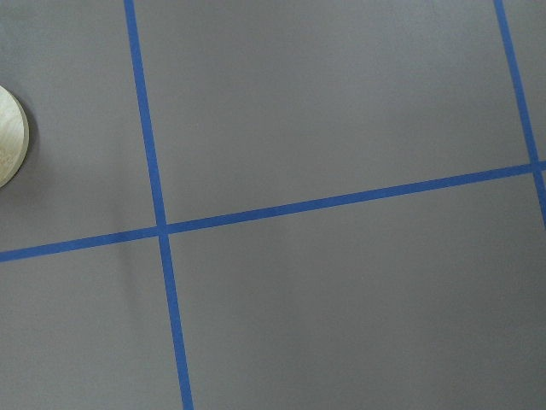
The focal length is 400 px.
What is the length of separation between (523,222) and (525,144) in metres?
0.084

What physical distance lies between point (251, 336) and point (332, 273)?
0.103m

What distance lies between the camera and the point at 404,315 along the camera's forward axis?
40.5 cm

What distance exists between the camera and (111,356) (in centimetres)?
38.9

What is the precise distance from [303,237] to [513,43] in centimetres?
31.5

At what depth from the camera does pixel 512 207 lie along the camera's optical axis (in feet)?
1.371

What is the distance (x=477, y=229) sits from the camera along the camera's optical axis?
41.5 cm

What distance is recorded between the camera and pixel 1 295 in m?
0.390

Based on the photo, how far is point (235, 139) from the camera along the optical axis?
0.412 meters

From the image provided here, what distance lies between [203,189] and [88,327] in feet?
0.580

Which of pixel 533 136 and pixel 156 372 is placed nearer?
pixel 156 372

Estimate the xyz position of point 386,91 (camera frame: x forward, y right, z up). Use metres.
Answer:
(0.423, 0.120, 0.123)

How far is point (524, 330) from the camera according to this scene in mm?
408

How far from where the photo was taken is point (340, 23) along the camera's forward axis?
426 mm

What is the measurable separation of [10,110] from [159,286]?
229 mm

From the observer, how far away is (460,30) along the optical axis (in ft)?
1.416

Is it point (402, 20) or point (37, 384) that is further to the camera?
point (402, 20)

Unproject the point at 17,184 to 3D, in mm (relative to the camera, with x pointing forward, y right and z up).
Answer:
(399, -258, 23)

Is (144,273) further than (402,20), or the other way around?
(402,20)

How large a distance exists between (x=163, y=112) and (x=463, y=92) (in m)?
0.320

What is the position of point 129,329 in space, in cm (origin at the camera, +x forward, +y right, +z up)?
(39.2, -14.2, -12.0)
